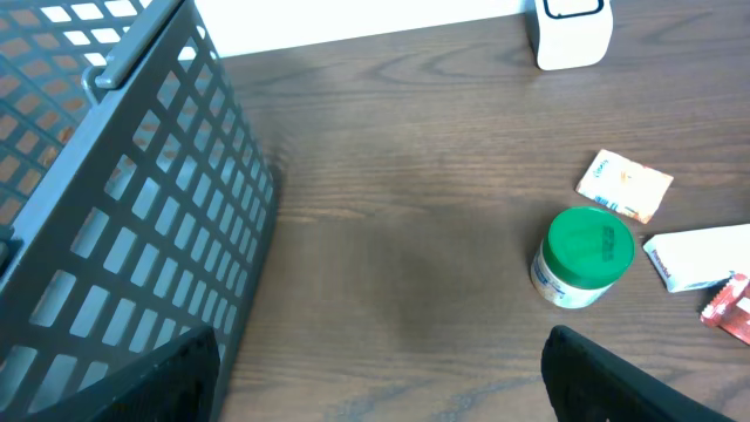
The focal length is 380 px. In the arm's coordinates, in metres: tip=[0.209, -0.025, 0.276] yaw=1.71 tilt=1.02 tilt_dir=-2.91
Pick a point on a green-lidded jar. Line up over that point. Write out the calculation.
Green-lidded jar: pixel (584, 257)
Spot straight below the gripper: (423, 417)
Gap right in the image ≈ 0.138 m
Gap up in the image ≈ 0.108 m
Image right, in the arm's axes = (cos(yaw), sin(yaw)) = (cos(1.71), sin(1.71)) = (-0.139, 0.990)
Image up, in the arm's axes = (-sin(yaw), cos(yaw)) = (-0.990, -0.139)
Move = gap right × image right + gap up × image up = 0.138 × (-0.139, 0.990) + 0.108 × (-0.990, -0.139) = (-0.126, 0.122) m
New position = tip + move = (0.209, -0.025) + (-0.126, 0.122) = (0.083, 0.097) m
Length of the move = √((-0.126)² + 0.122²) = 0.175 m
Lined up already (within 0.02 m)? 0.175 ≥ 0.02, so no
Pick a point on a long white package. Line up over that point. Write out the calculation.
Long white package: pixel (696, 257)
Spot straight below the gripper: (423, 417)
Gap right in the image ≈ 0.259 m
Gap up in the image ≈ 0.126 m
Image right, in the arm's axes = (cos(yaw), sin(yaw)) = (cos(1.71), sin(1.71)) = (-0.139, 0.990)
Image up, in the arm's axes = (-sin(yaw), cos(yaw)) = (-0.990, -0.139)
Move = gap right × image right + gap up × image up = 0.259 × (-0.139, 0.990) + 0.126 × (-0.990, -0.139) = (-0.161, 0.239) m
New position = tip + move = (0.209, -0.025) + (-0.161, 0.239) = (0.048, 0.214) m
Length of the move = √((-0.161)² + 0.239²) = 0.288 m
Lined up already (within 0.02 m)? 0.288 ≥ 0.02, so no
